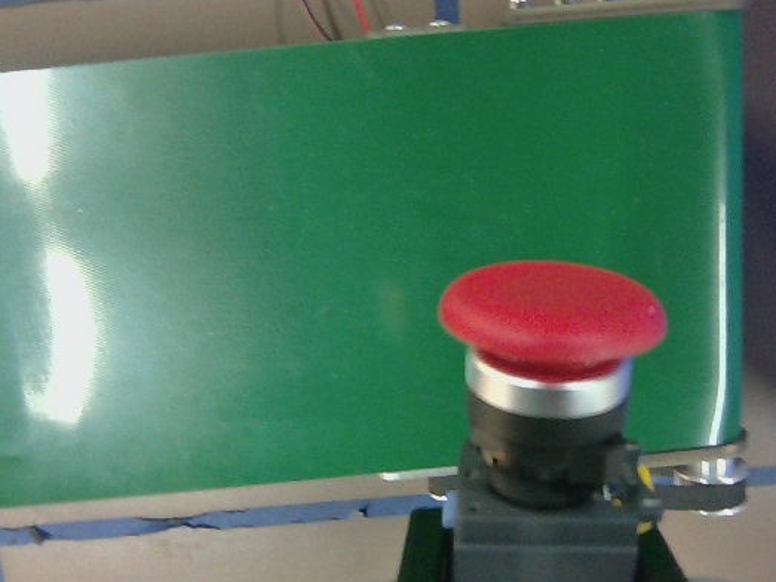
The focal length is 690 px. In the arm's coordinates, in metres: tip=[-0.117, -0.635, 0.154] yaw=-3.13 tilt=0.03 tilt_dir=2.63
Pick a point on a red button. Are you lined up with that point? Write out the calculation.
Red button: at (542, 319)
Spot straight below the gripper: (528, 547)
Error right in the image ≈ 0.001 m
Error up in the image ≈ 0.058 m
Image right, in the arm's axes = (cos(yaw), sin(yaw)) = (cos(-3.13), sin(-3.13)) = (-1.000, -0.012)
Image up, in the arm's axes = (-sin(yaw), cos(yaw)) = (0.012, -1.000)
Move = error right × image right + error up × image up = 0.001 × (-1.000, -0.012) + 0.058 × (0.012, -1.000) = (0.000, -0.058) m
New position = tip + move = (-0.117, -0.635) + (0.000, -0.058) = (-0.117, -0.693) m
Length of the move = √(0.000² + (-0.058)²) = 0.058 m
Lined up (within 0.02 m)? 0.058 ≥ 0.02, so no
